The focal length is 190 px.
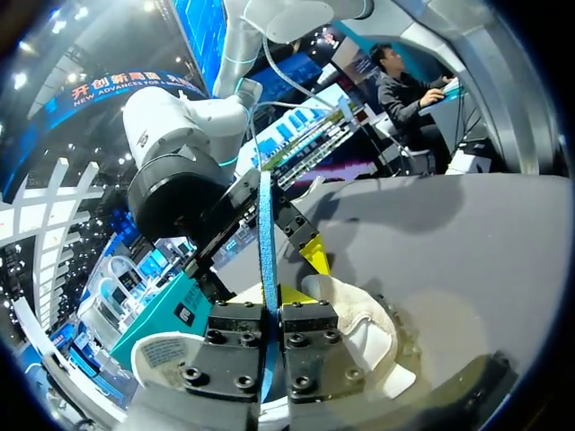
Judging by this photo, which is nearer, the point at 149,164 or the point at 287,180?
the point at 149,164

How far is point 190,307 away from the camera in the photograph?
426 mm

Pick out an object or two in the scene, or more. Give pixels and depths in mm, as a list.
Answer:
- insole (267, 242): 98 mm
- shoe (368, 332): 82 mm

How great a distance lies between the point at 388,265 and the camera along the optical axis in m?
0.215

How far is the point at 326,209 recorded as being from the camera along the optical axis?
1.835ft

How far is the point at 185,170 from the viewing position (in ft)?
0.390

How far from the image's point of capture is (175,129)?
173 mm

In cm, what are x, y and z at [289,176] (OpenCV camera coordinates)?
(11.1, -49.3, 240.7)

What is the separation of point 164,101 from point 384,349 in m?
0.343

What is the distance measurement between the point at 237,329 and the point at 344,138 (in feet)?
8.665

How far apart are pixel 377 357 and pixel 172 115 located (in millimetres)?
298

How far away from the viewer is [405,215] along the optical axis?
0.863ft

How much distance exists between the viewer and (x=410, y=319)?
5.13 inches

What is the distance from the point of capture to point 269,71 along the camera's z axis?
1.998 meters

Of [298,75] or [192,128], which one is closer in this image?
[192,128]

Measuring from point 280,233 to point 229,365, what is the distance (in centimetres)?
64.5

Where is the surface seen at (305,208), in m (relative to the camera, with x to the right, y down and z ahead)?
(0.096, -0.024, 0.734)

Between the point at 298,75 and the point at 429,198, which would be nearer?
the point at 429,198
